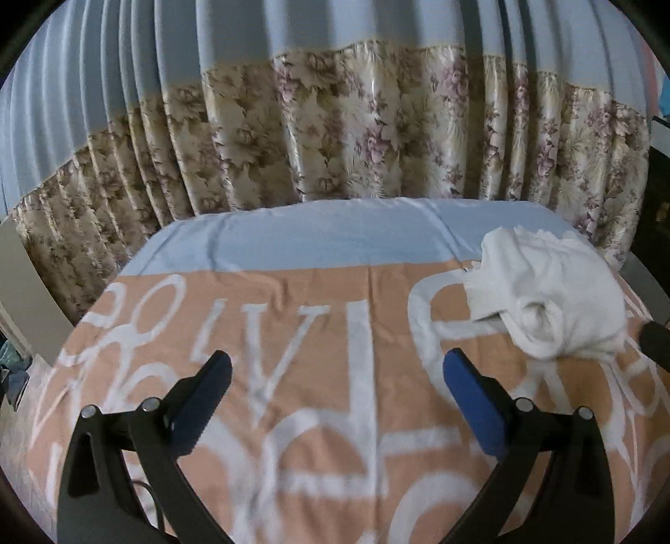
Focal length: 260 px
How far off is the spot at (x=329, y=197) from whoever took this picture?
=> Looks like 79.3 centimeters.
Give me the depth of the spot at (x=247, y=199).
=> Approximately 72.9 centimeters.
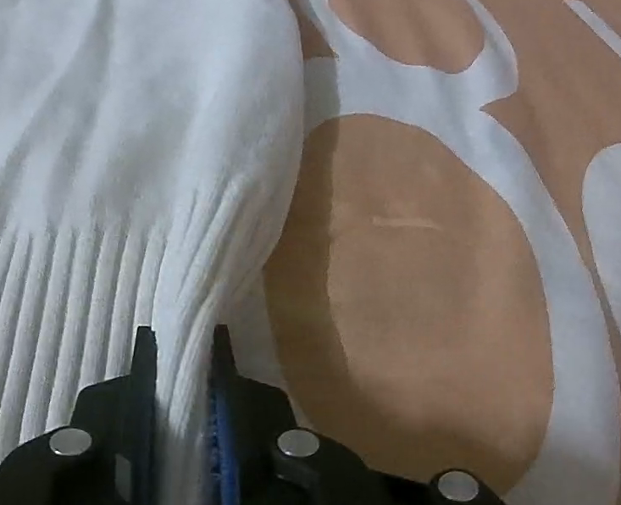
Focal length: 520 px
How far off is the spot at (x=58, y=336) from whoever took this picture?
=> Looks like 11.9 centimeters.
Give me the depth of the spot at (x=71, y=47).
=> Approximately 19.8 centimeters.
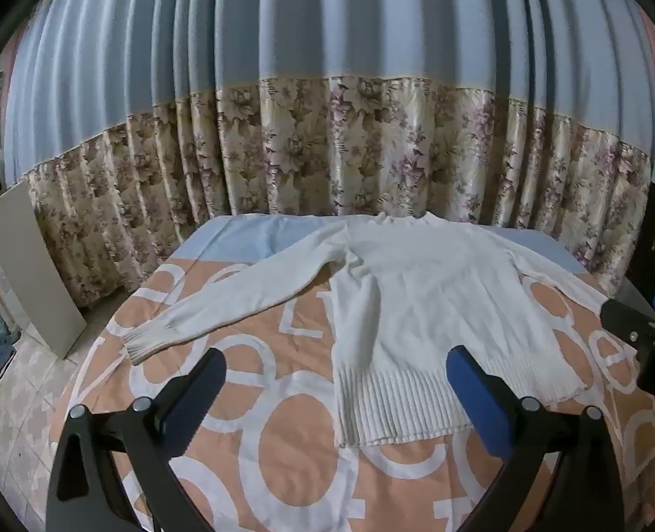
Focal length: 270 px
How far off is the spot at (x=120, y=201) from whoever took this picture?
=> Looks like 93.9 centimeters.
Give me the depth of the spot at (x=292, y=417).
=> Approximately 25.2 centimeters.
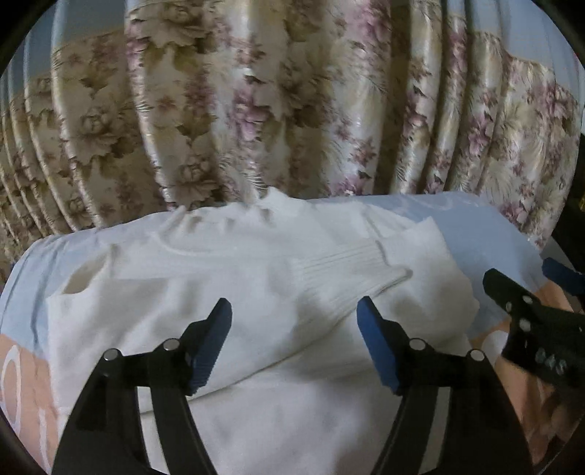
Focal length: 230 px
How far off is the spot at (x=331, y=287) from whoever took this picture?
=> Looks like 18.9 centimeters.
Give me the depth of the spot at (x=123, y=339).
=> Approximately 14.3 centimeters.
